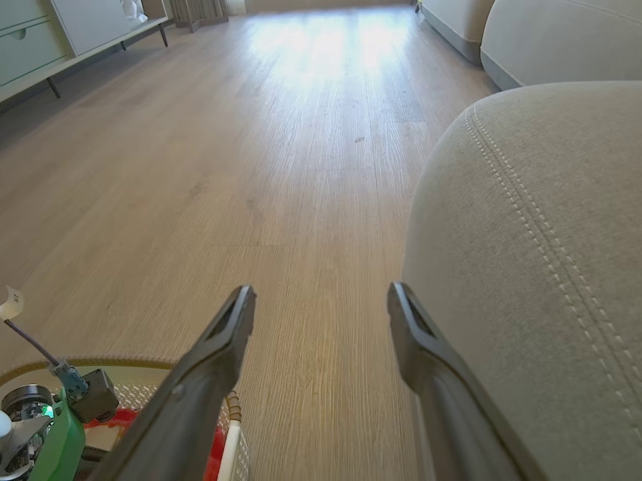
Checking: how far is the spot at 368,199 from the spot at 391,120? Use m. 0.435 metres
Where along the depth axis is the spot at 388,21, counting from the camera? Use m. 2.198 metres
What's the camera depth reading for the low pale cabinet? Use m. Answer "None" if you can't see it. 1.130 metres
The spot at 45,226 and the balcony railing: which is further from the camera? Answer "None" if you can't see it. None
